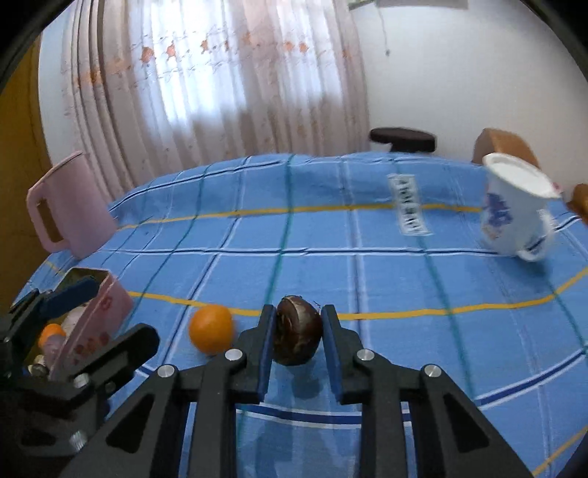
Input: Depth estimate for pixel (310, 152), please. Use millimetres. Tell me briefly.
Output: Around 1634 mm.
Input: Give me the depth of the orange @ (211, 328). Use millimetres. Answer in a sentence.
Output: Its depth is about 144 mm.
Input: Give me the range from the camera to the blue checked tablecloth @ (330, 228). Use millimetres. Tell me briefly.
Output: Looks like 259 mm.
Input: Estimate depth: pixel (263, 139). Use millimetres. Tell me briefly.
Output: 1253 mm from the camera.
Input: Range to the dark brown fruit @ (297, 336)? Use millimetres. Tell me briefly.
Output: About 110 mm from the camera.
Input: Measure the straight-line distance from the blue checked tablecloth @ (330, 228) to the dark brown fruit @ (297, 336). Use millimetres. Tell me briefly.
Output: Best guess: 170 mm.
Input: What's the camera depth reading for pixel (466, 273)? Use millimetres. Tell me briefly.
Output: 175 mm.
